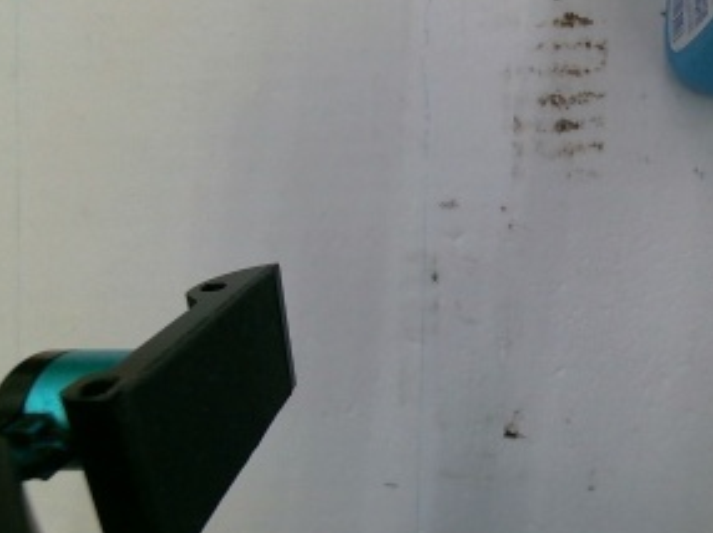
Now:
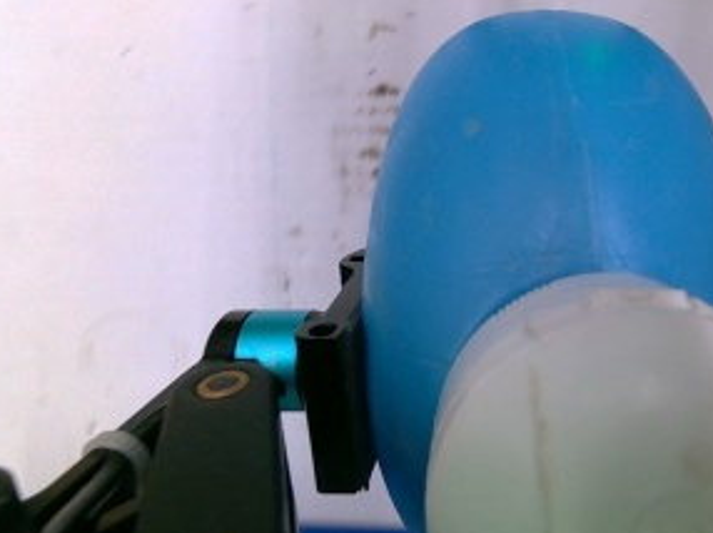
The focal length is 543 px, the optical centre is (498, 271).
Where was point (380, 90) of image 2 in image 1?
[566, 21]
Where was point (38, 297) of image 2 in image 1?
[113, 292]
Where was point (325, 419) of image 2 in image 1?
moved
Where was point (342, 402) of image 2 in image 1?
moved
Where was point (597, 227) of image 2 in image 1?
out of view
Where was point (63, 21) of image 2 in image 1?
out of view
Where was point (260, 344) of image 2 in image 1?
moved
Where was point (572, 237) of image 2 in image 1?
out of view
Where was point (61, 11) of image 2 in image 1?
out of view
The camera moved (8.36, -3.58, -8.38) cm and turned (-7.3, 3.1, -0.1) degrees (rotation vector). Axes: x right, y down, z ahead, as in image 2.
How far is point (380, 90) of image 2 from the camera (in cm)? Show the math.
Same point in image 1: (566, 21)
Lens distortion: small
Without the rotation = (566, 21) rotated by (7.3, -3.1, 0.1) degrees = (541, -67)
Disparity in x = 541 - 380 = 161 px
Pixels from centre = 541 - 498 = 43 px
Depth = (focal length * move right - pixels from centre * move ahead) / disparity = (543 * 8.36 - 43 * (-8.38)) / 161 = (4539.48 - (-360.34)) / 161 = 4899.82 / 161 = 30.4 cm
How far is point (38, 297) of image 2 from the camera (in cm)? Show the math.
Same point in image 1: (113, 292)
Lens distortion: small
Without the rotation = (113, 292) rotated by (7.3, -3.1, 0.1) degrees = (66, 221)
Disparity in y = 221 - 297 = -76 px
Pixels from centre = 221 - 271 = -50 px
Depth = (focal length * move down - pixels from centre * move ahead) / disparity = (543 * (-3.58) - (-50) * (-8.38)) / (-76) = (-1943.94 - 419) / (-76) = -2362.94 / (-76) = 31.1 cm
